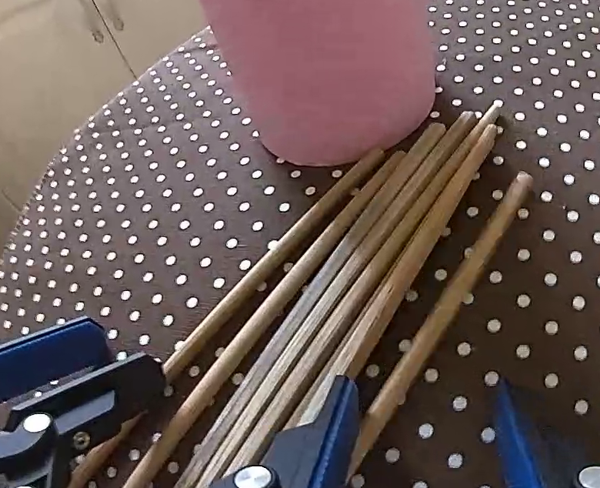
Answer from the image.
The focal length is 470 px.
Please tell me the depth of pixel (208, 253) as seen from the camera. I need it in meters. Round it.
Around 0.18 meters.

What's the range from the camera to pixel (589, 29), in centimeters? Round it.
Roughly 20 centimeters from the viewpoint.

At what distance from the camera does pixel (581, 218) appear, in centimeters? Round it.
About 14 centimeters from the camera.

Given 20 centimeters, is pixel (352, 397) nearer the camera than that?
Yes

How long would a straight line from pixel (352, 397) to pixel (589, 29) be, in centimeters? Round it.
Looks like 22 centimeters.

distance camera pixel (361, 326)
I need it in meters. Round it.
I'd say 0.14 meters.

